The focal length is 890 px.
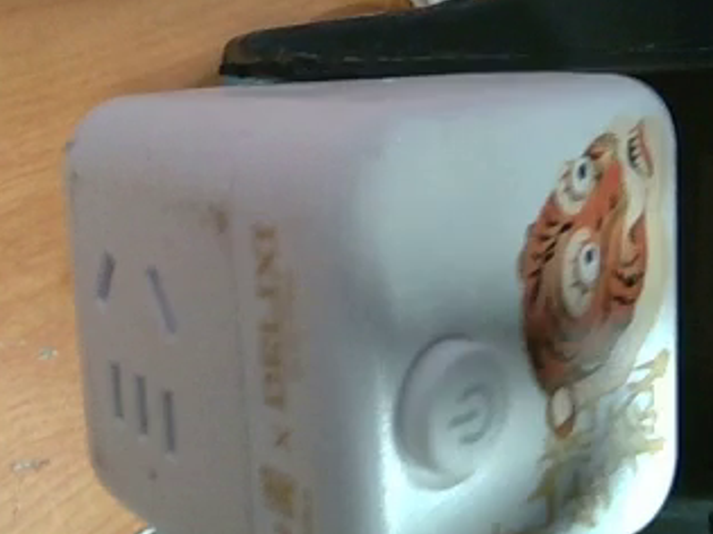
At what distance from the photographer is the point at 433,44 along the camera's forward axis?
0.121 metres

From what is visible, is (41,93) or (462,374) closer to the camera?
(462,374)

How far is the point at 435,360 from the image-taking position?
8.2 cm

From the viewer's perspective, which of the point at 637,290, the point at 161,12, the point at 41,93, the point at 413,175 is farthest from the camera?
the point at 161,12

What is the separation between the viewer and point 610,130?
0.096 m

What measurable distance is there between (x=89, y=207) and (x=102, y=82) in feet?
1.042

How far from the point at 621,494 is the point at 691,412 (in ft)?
0.136

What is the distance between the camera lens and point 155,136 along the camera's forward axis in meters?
0.096

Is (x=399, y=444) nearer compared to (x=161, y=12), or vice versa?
(x=399, y=444)

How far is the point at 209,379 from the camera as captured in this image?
93 mm

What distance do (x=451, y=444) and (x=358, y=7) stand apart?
504mm

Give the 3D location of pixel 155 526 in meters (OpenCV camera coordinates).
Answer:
(-0.024, 0.031, 0.108)

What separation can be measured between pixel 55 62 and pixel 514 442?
0.342 meters

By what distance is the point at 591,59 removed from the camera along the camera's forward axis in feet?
0.401

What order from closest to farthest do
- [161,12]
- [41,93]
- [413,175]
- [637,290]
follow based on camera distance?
1. [413,175]
2. [637,290]
3. [41,93]
4. [161,12]

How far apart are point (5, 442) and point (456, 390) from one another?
322 mm

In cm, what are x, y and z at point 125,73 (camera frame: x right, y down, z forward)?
(-11.1, -9.2, 41.1)

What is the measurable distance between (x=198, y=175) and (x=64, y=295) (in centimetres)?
31.5

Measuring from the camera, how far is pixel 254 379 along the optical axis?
0.088 metres

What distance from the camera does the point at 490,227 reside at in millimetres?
85

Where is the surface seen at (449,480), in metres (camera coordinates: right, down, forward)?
(0.009, 0.020, 0.087)

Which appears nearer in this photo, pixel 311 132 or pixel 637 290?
pixel 311 132

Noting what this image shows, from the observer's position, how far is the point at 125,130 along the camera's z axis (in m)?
0.101
